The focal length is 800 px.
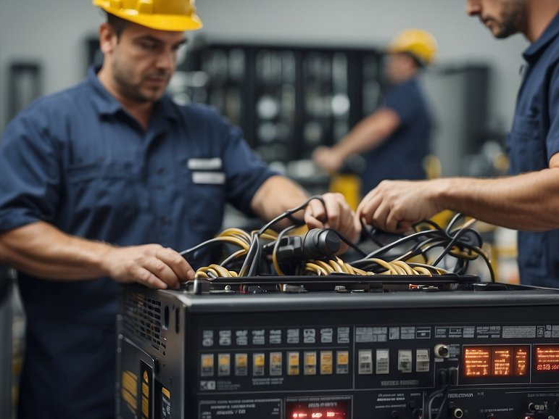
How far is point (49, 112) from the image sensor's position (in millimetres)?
1629

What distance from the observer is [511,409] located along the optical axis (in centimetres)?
92

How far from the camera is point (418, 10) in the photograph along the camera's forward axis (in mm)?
8277

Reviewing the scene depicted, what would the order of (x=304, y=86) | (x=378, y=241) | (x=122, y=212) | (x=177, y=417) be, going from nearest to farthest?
(x=177, y=417) → (x=378, y=241) → (x=122, y=212) → (x=304, y=86)

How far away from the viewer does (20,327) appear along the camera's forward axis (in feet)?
12.9

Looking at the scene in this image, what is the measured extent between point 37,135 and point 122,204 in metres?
0.21

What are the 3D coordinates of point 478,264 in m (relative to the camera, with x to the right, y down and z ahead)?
(1.08, 0.30, 4.35)

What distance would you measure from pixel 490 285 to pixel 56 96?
105 cm

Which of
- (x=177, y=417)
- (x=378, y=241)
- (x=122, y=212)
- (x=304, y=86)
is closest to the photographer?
(x=177, y=417)

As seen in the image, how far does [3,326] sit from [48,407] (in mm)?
617

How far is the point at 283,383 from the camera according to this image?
0.85 meters

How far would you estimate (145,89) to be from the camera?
5.47ft

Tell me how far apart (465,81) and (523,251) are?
6.97m

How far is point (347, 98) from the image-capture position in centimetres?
791

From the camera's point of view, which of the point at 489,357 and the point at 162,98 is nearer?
the point at 489,357

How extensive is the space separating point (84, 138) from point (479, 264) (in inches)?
127

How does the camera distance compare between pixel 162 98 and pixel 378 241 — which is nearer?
pixel 378 241

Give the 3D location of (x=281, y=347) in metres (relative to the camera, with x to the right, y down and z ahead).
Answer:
(0.00, 0.14, 0.85)

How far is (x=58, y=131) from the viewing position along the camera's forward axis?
1.61m

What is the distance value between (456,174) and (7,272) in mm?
7066

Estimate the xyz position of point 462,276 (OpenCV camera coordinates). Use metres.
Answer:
(0.23, 0.08, 1.01)

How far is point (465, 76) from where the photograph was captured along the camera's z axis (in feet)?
26.7
